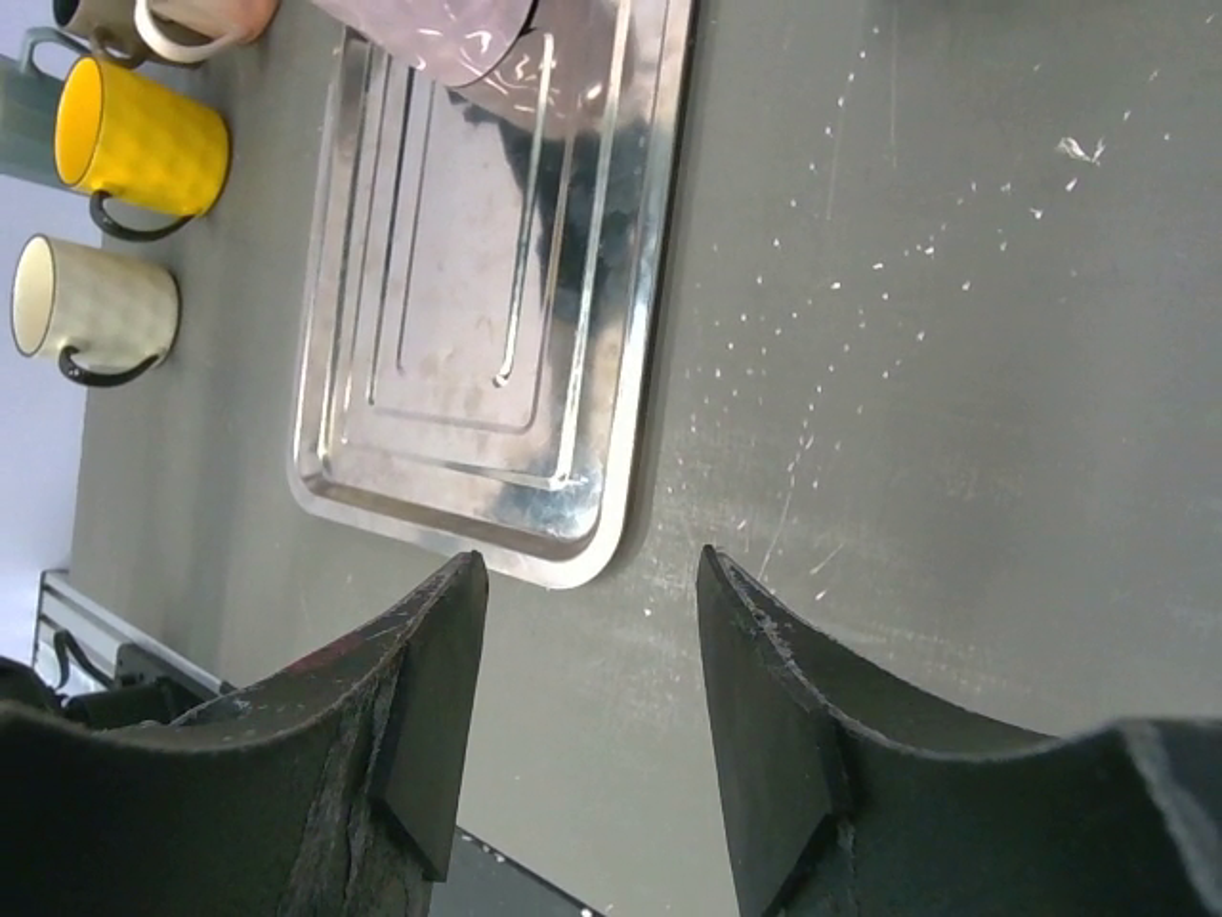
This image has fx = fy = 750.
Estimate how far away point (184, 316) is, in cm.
58.1
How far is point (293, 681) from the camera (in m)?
0.083
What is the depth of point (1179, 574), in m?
0.208
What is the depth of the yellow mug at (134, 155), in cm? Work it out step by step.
Physical size ≈ 10.7 cm
Endpoints: (100, 228), (166, 88)
Size in pixels = sqrt((166 - 100)^2 + (228 - 88)^2) = 155 px
Distance from the camera = focal length * physical size / size in pixels = 750 * 10.7 / 155 = 51.8 cm
